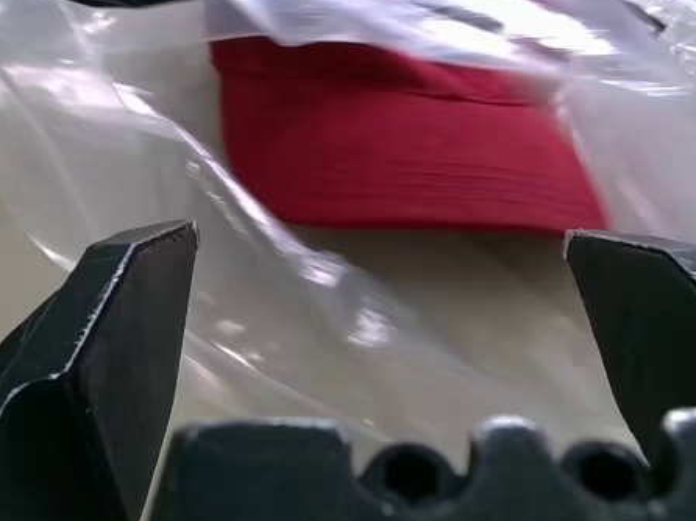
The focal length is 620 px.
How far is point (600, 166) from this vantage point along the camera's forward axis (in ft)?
0.826

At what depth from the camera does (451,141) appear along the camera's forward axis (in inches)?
7.91

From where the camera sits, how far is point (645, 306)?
0.261 ft

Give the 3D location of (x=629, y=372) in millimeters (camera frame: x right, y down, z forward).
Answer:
(39, 15, 87)

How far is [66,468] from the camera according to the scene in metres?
0.063

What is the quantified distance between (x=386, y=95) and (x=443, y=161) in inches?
1.35

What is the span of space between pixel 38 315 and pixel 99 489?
1.9cm

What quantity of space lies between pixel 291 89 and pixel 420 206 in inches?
2.57

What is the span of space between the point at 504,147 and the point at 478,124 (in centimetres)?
1.3

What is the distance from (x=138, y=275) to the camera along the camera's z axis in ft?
0.241

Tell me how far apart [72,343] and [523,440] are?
0.143ft

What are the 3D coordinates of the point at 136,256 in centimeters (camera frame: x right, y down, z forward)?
(-2.5, -0.1, 7.4)

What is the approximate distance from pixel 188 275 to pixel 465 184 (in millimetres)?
113

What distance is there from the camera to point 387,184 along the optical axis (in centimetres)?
18.6

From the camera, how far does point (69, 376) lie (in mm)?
58

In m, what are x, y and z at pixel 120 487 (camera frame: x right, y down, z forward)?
(-0.024, 0.024, 0.066)

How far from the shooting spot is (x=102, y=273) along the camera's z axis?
0.229ft

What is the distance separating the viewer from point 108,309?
0.065m
